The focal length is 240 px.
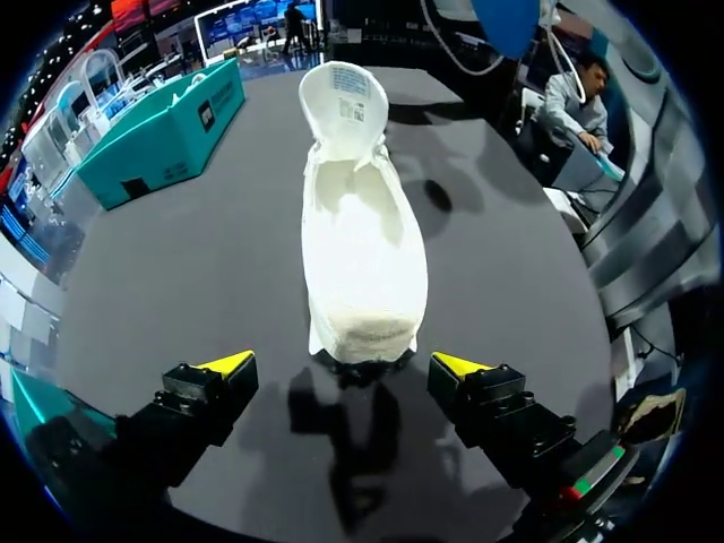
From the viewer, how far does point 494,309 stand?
0.719ft

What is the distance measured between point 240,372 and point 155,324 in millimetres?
225

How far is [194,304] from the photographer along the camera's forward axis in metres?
0.218

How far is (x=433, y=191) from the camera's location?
298 millimetres

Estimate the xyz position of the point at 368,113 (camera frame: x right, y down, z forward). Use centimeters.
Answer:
(1.0, -12.0, 15.5)

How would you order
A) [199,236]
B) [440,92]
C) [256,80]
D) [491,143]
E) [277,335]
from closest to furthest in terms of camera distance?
[277,335] < [199,236] < [491,143] < [440,92] < [256,80]

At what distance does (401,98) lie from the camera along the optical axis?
465 millimetres

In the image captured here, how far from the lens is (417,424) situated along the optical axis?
17.0 centimetres

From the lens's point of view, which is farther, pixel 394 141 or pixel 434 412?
pixel 394 141

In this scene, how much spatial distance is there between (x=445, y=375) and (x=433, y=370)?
0.014m

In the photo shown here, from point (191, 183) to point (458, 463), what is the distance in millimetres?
514

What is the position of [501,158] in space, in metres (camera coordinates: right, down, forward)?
(0.278, -0.211, 0.354)

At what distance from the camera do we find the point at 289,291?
0.228m

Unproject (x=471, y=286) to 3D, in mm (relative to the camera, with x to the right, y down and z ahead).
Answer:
(123, 17, 232)

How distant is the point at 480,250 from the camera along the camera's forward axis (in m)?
0.254

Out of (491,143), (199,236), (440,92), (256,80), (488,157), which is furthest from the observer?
(256,80)

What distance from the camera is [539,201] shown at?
0.995 feet

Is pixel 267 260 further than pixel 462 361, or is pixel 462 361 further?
pixel 267 260

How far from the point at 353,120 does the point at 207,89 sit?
0.367 meters

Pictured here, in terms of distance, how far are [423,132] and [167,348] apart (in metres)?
0.509

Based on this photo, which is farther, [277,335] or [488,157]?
[488,157]

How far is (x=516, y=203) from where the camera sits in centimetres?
29.7

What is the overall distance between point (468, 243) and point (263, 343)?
24.6 centimetres
